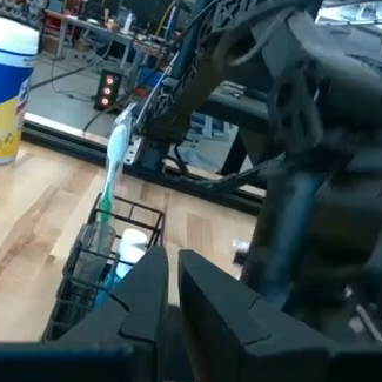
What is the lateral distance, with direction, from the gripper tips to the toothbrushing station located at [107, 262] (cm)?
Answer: Looks like 3.9 cm to the left.
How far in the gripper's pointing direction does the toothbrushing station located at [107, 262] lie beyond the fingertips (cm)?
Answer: 20.8 cm in the pointing direction.
